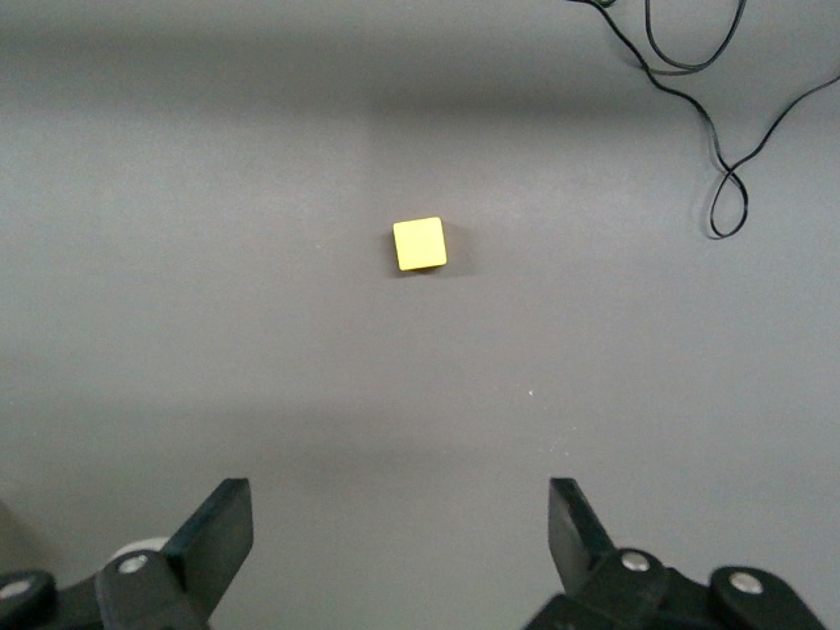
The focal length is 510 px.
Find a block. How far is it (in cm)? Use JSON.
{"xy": [418, 244], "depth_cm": 54.0}
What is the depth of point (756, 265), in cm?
56.6
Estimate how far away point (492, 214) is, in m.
0.576
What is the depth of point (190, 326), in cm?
60.9
